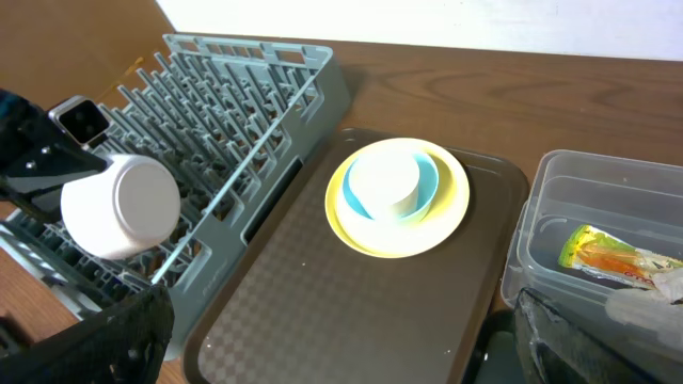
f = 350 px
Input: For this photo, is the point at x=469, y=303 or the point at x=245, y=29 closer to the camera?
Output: The point at x=469, y=303 is closer.
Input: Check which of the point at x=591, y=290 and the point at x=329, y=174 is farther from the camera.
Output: Looks like the point at x=329, y=174.
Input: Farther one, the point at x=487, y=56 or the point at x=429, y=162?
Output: I'd go with the point at x=487, y=56.
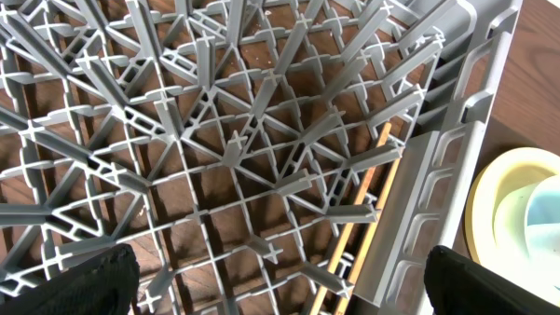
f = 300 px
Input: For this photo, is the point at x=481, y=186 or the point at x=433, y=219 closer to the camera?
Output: The point at x=433, y=219 is closer.
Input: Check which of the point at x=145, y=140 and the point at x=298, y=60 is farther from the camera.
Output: Looks like the point at x=298, y=60.
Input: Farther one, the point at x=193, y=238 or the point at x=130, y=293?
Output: I'd go with the point at x=193, y=238.
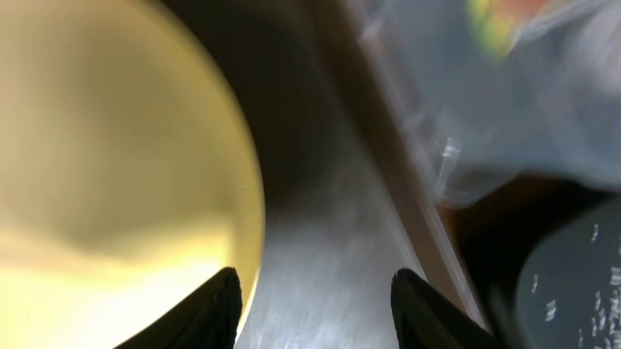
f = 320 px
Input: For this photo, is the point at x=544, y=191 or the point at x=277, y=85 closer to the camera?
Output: The point at x=277, y=85 is closer.
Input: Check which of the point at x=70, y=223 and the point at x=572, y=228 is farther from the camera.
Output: Looks like the point at x=572, y=228.
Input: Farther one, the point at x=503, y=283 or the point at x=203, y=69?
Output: I'd go with the point at x=503, y=283.
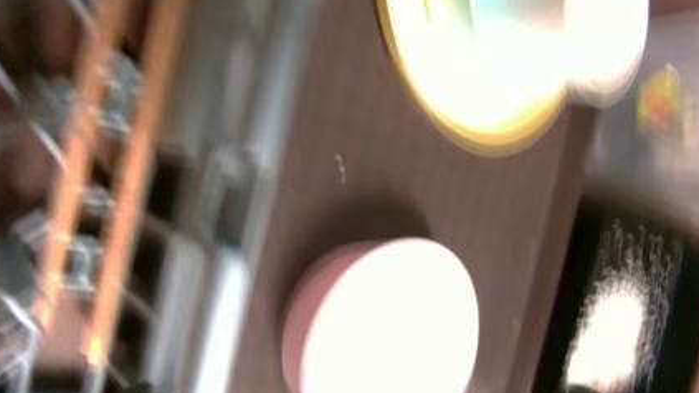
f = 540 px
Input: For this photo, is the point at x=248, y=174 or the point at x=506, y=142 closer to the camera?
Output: The point at x=248, y=174 is closer.
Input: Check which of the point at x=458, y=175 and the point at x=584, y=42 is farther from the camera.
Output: Looks like the point at x=458, y=175.
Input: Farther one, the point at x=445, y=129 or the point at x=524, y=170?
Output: I'd go with the point at x=524, y=170.
